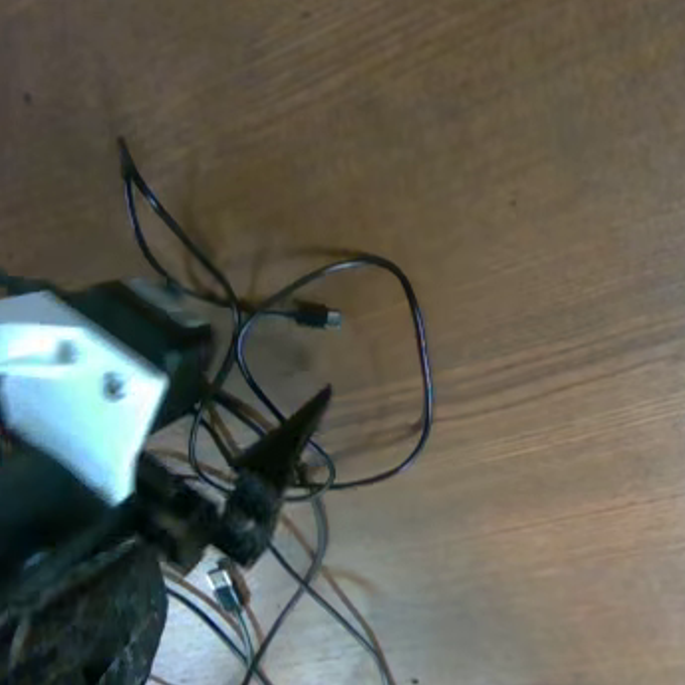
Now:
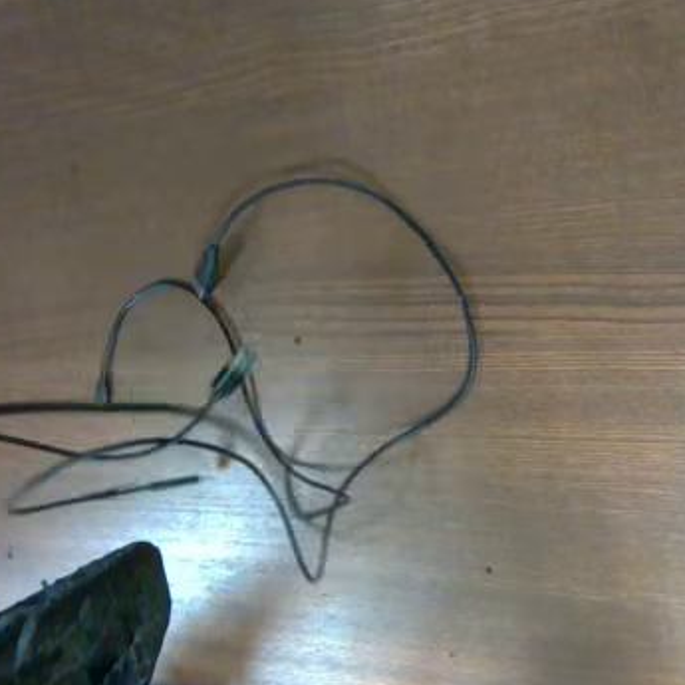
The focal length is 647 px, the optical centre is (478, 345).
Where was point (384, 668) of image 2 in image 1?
out of view
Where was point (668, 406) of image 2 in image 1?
[533, 489]
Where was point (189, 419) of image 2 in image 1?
hidden
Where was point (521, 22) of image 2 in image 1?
[245, 131]
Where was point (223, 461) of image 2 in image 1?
hidden
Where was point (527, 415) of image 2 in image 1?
[399, 530]
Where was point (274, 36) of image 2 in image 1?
out of view
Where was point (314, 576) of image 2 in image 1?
out of view
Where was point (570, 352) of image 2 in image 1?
[419, 460]
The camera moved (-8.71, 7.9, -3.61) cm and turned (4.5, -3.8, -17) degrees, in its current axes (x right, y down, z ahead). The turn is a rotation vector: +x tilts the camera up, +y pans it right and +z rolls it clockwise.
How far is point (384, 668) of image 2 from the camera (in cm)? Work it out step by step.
In image 1: out of view, so can't triangulate
Estimated depth: about 47.9 cm
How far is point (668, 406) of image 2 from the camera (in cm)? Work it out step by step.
In image 1: (533, 489)
Lens distortion: small
Corrected for the turn = (533, 489) rotated by (-4.5, 3.8, 17) degrees = (524, 560)
Parallax in y = 560 - 406 = 154 px
Pixels from centre = 560 - 345 = 215 px
Depth = (focal length * move down - pixels from centre * move ahead) / parallax = (647 * 7.9 - 215 * (-3.61)) / 154 = (5111.3 - (-776.15)) / 154 = 5887.45 / 154 = 38.2 cm
